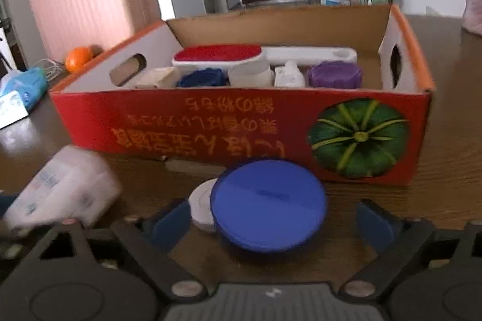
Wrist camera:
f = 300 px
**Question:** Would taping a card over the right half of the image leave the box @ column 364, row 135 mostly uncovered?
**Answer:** no

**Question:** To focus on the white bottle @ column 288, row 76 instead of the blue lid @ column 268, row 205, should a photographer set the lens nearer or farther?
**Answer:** farther

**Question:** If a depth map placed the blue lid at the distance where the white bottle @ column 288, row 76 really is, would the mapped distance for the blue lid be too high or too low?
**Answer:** too high

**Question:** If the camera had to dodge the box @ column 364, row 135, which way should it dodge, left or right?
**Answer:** left

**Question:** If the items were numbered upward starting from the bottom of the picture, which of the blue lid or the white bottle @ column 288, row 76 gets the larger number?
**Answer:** the white bottle

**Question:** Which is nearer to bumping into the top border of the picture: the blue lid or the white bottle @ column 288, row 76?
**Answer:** the white bottle

